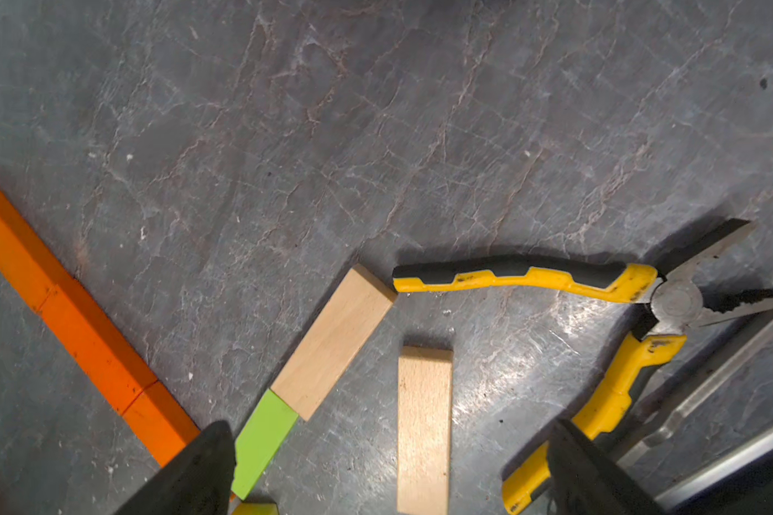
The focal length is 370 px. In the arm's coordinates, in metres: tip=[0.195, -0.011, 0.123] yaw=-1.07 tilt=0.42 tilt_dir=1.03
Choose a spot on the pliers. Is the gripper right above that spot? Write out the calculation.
Pliers: at (588, 285)
Spot straight below the gripper: (440, 312)
Gap right in the image ≈ 0.072 m
Gap up in the image ≈ 0.022 m
Image right, in the arm's axes = (cos(yaw), sin(yaw)) = (cos(-1.07), sin(-1.07)) = (0.480, -0.877)
Image up, in the arm's axes = (-sin(yaw), cos(yaw)) = (0.877, 0.480)
Move = gap right · image right + gap up · image up = 0.072 · (0.480, -0.877) + 0.022 · (0.877, 0.480) = (0.054, -0.053) m
Target = tip + move = (0.195, -0.011) + (0.054, -0.053) = (0.249, -0.064) m
Distance to move = √(0.054² + (-0.053)²) = 0.076 m
Lined up (within 0.02 m)? 0.076 ≥ 0.02, so no
